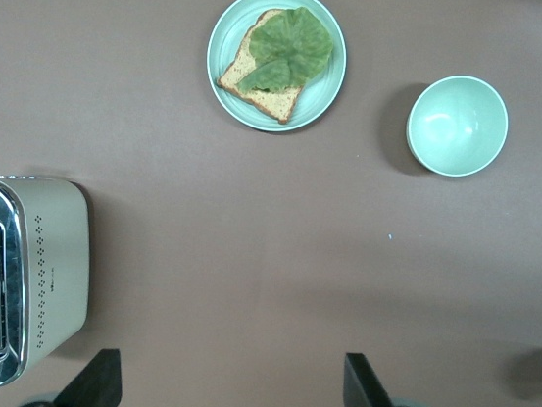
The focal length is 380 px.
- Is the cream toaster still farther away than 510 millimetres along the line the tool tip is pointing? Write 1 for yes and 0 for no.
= 0
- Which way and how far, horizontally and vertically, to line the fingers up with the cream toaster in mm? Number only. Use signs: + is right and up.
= [-266, +39]
